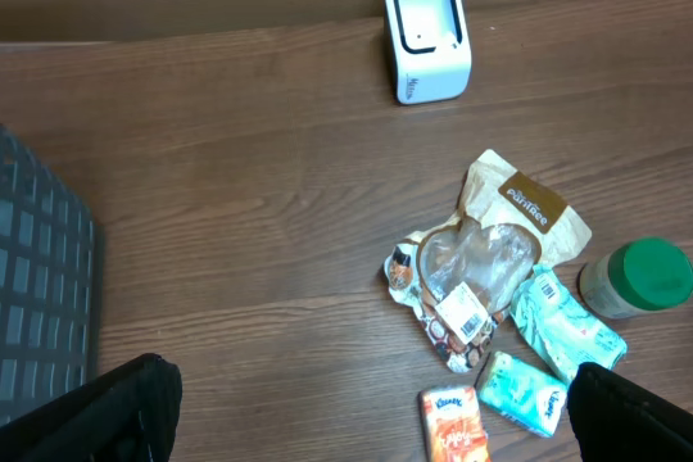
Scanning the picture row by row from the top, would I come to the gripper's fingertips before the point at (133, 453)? Yep.
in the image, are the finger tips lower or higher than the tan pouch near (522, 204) The finger tips are lower in the image.
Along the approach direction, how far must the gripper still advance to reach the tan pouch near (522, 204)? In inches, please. The tan pouch near (522, 204) is 13.6 in ahead.
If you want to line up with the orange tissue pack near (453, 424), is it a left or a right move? Hmm, right.
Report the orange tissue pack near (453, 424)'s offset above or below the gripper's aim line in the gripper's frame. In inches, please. The gripper's vertical error to the orange tissue pack near (453, 424), expressed in its own frame, is 10.0 in down.
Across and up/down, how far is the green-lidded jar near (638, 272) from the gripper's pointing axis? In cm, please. To center the green-lidded jar near (638, 272) on the tool axis, the gripper moves 24.2 cm right and 12.6 cm down.
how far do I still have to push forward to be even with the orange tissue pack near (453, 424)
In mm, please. It's 195 mm.
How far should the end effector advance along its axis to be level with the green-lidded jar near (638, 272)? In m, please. 0.250 m in the pointing direction.
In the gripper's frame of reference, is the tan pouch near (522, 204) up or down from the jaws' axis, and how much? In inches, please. The up/down offset of the tan pouch near (522, 204) from the tool axis, in the tool frame, is 3.9 in down.
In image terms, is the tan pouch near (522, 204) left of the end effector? nope
